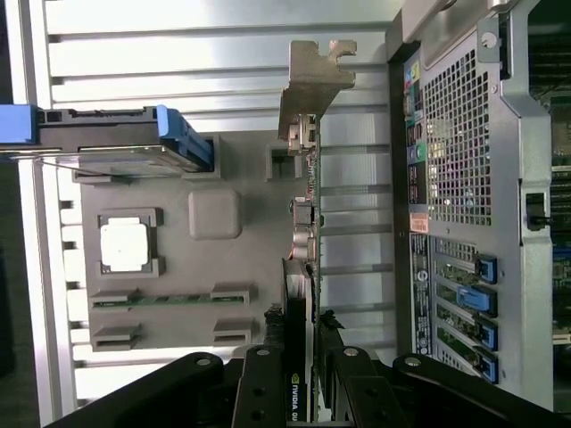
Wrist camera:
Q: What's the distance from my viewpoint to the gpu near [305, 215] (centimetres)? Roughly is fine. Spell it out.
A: Fifteen centimetres.
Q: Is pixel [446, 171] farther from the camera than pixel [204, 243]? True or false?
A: False.
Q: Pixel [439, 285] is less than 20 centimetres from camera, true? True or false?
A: False.
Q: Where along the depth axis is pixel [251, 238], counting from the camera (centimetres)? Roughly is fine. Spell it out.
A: Thirty-four centimetres.
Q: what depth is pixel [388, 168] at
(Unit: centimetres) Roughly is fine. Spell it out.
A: Thirty-five centimetres.
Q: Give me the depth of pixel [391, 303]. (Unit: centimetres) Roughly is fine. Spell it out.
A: Thirty-six centimetres.
